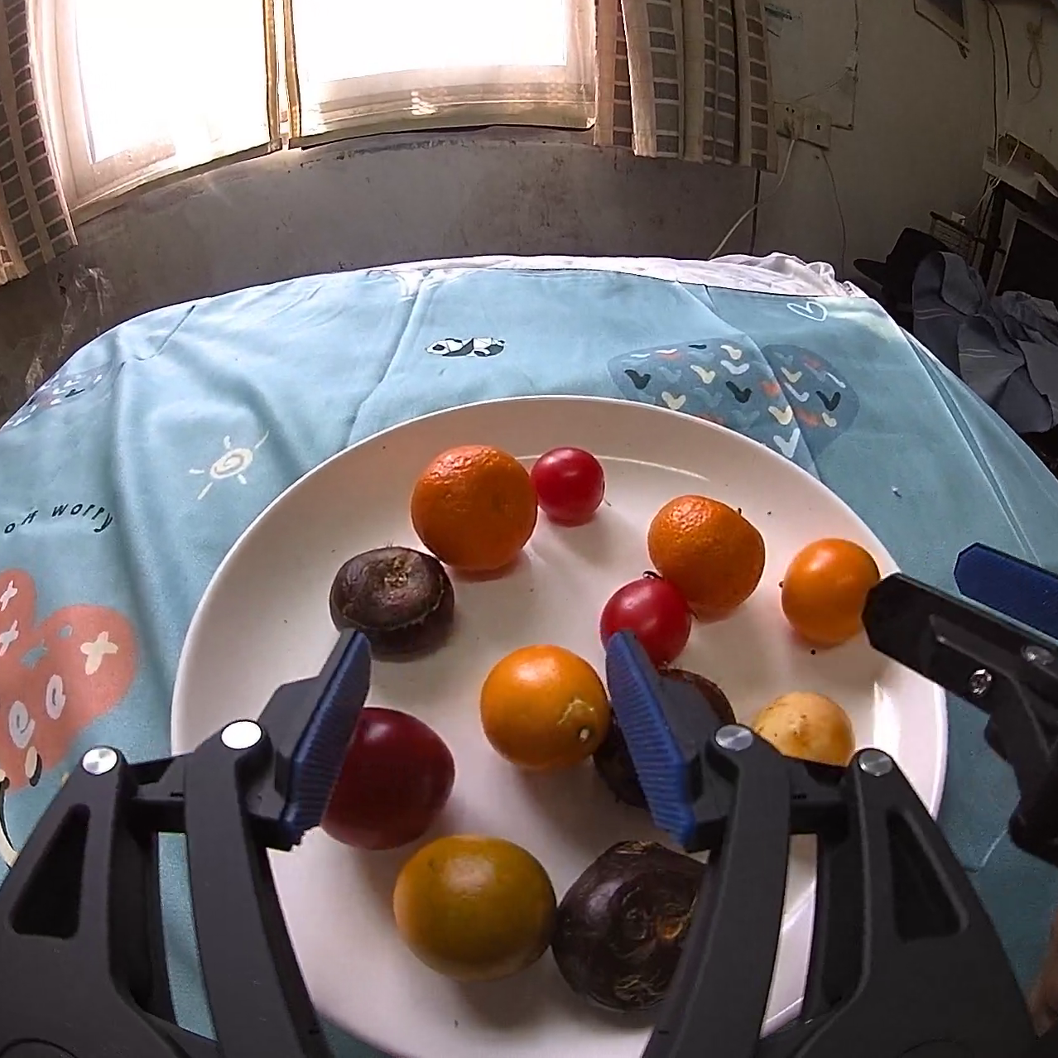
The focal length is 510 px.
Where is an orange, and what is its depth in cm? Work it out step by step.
Pixel: (474, 499)
Edge pixels: (435, 555), (514, 458)
Span in pixels = √((514 - 435)² + (555 - 458)²) = 125 px
Physical span ≈ 4.5 cm
Depth = focal length · physical span / span in pixels = 510 · 4.5 / 125 = 18.4 cm
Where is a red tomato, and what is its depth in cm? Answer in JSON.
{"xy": [396, 779], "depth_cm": 10.8}
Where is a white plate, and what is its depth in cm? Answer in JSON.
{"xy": [262, 630], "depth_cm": 16.3}
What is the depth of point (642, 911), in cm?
8.3
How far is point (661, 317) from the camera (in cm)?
36.3
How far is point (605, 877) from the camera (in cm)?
9.4
